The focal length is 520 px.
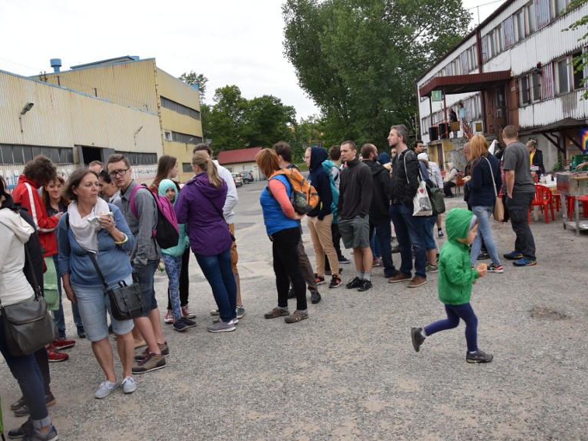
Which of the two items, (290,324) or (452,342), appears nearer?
(452,342)

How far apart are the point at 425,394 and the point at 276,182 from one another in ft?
9.27

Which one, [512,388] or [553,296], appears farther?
[553,296]

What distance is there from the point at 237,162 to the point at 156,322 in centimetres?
7431

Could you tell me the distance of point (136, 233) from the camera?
488 centimetres

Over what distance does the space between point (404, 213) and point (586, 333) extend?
2.92 metres

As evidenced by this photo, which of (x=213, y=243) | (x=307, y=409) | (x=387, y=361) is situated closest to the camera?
(x=307, y=409)

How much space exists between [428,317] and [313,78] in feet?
165

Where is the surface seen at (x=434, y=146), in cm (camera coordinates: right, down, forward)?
(874, -461, 3232)

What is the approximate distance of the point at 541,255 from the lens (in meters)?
8.08

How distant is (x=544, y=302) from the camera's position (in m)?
5.71

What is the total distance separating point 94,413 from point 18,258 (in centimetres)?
135

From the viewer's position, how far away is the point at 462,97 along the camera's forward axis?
35.8 m

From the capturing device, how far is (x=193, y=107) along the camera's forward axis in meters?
58.7

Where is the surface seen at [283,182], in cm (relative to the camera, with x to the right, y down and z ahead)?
(-11, -43, 576)

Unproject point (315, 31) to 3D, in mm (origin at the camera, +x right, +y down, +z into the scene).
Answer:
(2251, -19605, 53802)

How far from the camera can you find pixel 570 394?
358 centimetres

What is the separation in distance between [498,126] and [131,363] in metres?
27.7

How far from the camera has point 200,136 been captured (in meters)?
61.0

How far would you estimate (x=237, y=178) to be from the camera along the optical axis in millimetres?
57387

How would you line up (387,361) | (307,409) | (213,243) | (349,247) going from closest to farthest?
(307,409) < (387,361) < (213,243) < (349,247)

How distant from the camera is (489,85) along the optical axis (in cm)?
2856

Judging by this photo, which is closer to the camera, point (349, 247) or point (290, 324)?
point (290, 324)
